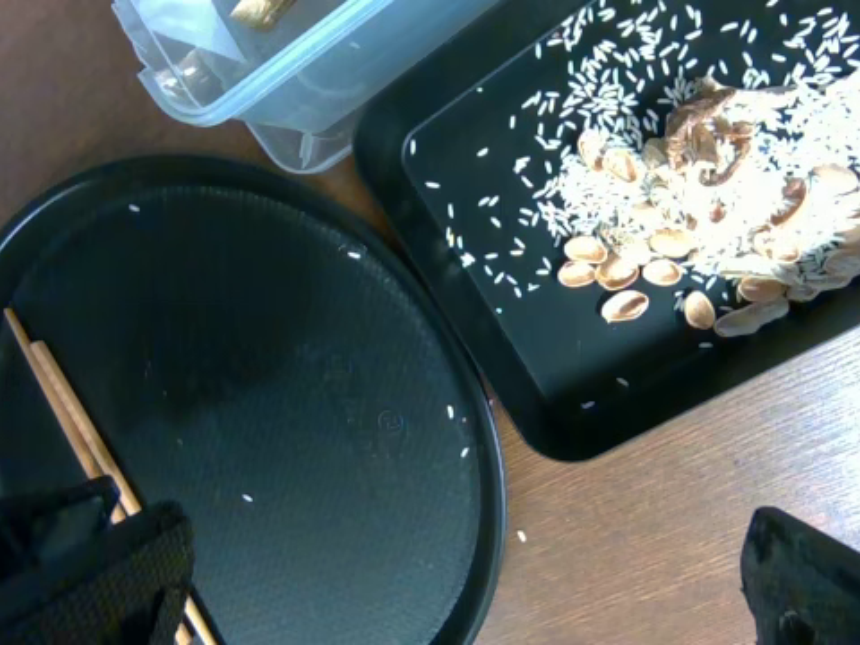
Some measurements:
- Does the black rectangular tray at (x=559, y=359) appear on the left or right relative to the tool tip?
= right
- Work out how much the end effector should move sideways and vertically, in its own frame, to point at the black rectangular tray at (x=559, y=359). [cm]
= right 4.7, down 6.9
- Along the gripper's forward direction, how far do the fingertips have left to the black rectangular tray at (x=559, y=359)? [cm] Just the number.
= 18.9
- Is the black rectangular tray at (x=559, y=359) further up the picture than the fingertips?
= yes
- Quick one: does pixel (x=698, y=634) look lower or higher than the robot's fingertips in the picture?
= lower
